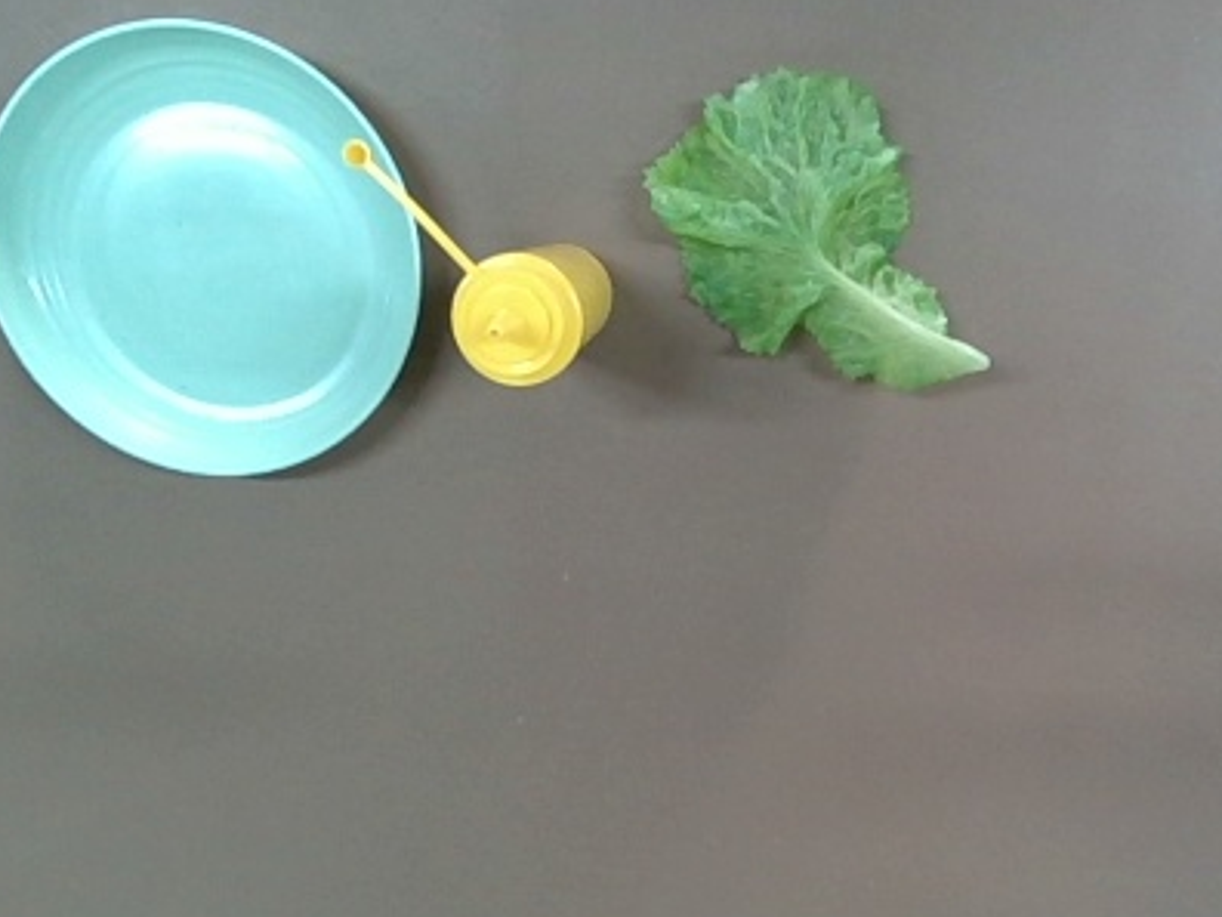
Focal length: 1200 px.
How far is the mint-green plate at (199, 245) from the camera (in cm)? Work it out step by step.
Real size: about 19.7 cm
Edge pixels: (50, 395), (347, 98)
Apparent size = sqrt((347 - 50)^2 + (395 - 98)^2) = 420 px
Depth = focal length * real size / apparent size = 1200 * 19.7 / 420 = 56.3 cm
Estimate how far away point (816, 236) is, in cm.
53.9
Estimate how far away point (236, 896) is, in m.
0.657
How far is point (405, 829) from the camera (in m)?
0.647
